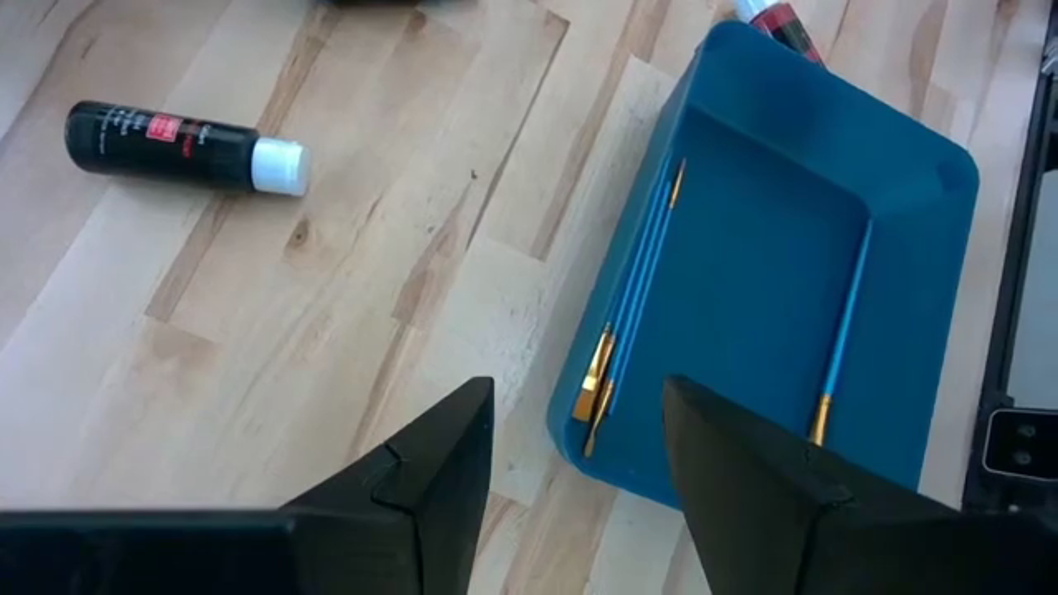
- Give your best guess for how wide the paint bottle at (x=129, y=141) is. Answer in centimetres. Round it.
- 3 cm
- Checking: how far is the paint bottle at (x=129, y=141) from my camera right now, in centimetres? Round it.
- 24 cm
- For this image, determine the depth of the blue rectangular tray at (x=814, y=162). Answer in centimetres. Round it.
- 36 cm
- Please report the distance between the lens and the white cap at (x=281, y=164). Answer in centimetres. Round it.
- 26 cm
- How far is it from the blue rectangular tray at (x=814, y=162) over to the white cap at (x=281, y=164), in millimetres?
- 329 mm
